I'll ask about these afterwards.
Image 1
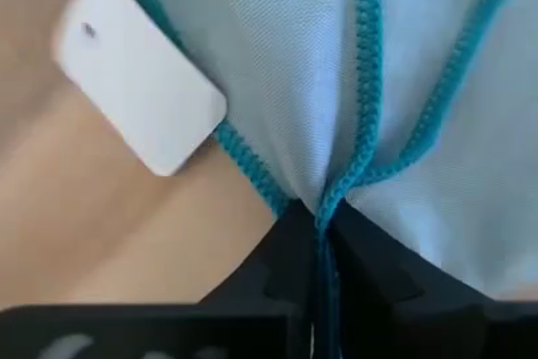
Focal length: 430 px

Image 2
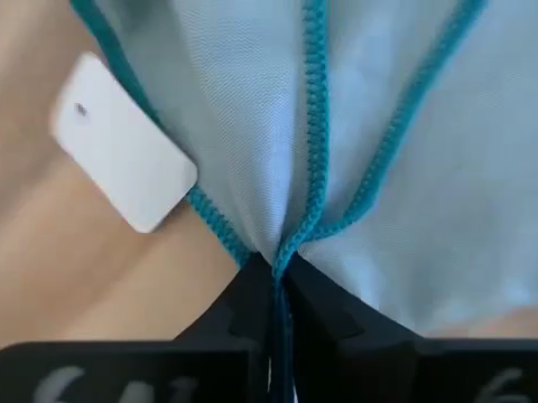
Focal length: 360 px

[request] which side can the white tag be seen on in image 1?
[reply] Left
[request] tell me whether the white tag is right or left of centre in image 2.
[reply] Left
